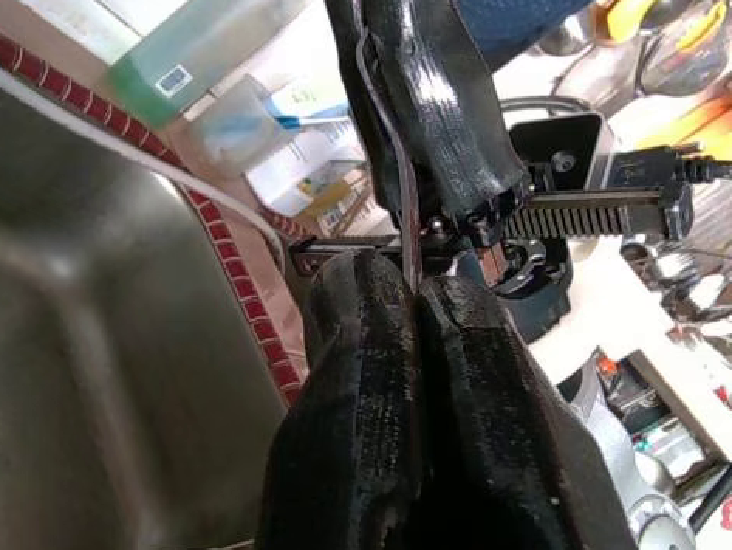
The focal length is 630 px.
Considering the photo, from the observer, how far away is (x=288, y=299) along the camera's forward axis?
572 millimetres

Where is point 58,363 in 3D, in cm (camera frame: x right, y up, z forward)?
(-24.6, -7.0, 49.4)

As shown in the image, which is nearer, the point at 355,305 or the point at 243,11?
the point at 355,305

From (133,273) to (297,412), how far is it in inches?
19.82

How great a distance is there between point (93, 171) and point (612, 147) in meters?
0.403

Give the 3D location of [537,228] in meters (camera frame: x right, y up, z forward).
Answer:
(0.044, 0.012, 0.161)

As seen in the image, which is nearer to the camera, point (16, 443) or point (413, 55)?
point (413, 55)

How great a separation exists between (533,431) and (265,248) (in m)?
0.554

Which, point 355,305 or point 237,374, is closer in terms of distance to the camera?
point 355,305

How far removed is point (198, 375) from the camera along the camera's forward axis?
1.638ft

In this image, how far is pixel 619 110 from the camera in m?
0.968

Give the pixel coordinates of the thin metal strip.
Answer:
(409, 205)

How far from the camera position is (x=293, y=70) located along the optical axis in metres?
0.641

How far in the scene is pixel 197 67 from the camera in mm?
497

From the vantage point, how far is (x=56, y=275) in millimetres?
520

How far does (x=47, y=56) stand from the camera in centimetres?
43.3

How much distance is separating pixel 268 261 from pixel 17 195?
215mm

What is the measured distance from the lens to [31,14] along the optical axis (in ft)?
1.463
